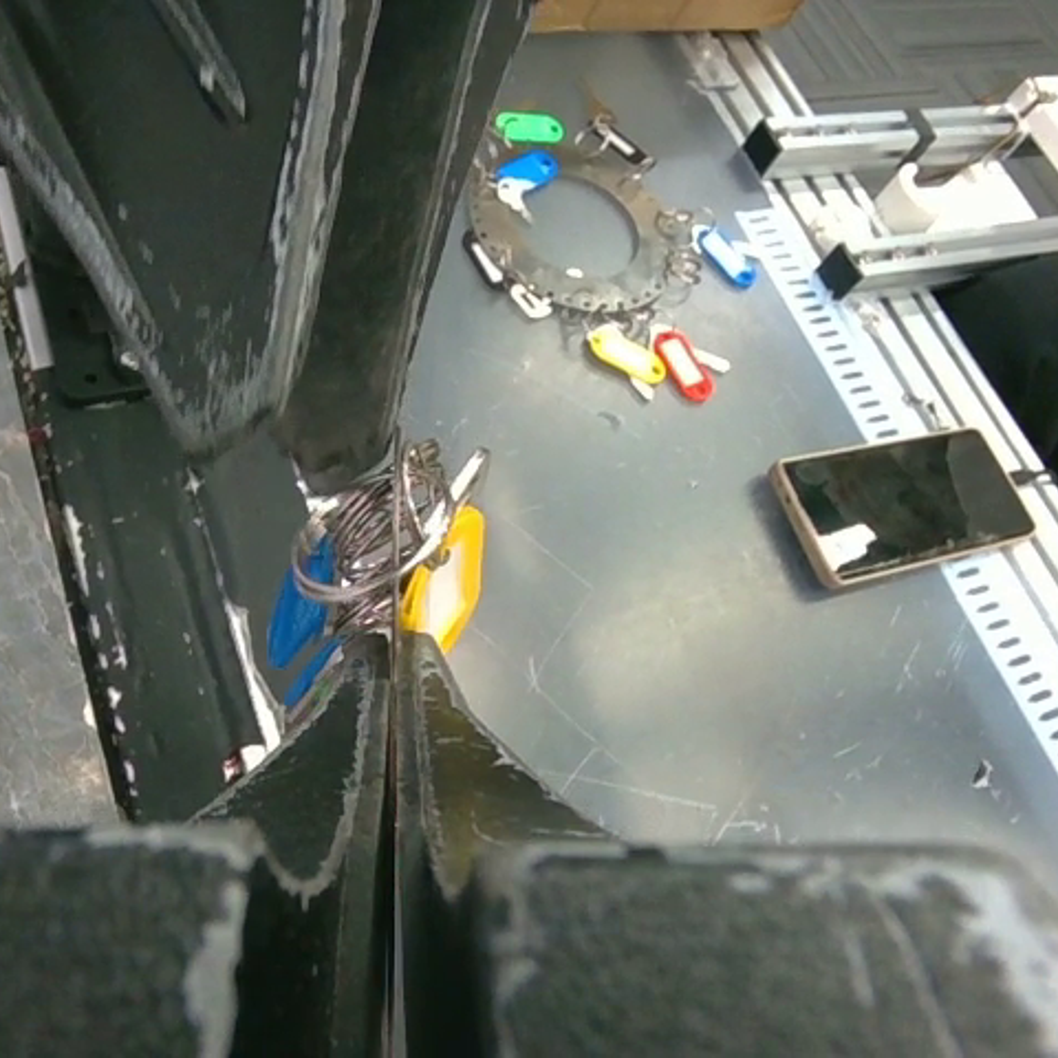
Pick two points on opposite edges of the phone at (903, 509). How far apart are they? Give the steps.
Physical size: about 7.7 cm
Opposite edges: (884, 442), (920, 565)
Apparent size = sqrt((920 - 884)^2 + (565 - 442)^2) = 128 px
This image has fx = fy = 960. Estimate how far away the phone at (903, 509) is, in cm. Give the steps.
Distance = focal length * physical size / apparent size = 960 * 7.7 / 128 = 57.8 cm
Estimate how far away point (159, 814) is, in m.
0.39
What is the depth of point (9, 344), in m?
0.48
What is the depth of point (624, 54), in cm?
69.2
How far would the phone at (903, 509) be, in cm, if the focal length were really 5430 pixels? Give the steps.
Distance = focal length * physical size / apparent size = 5430 * 7.7 / 128 = 326.6 cm
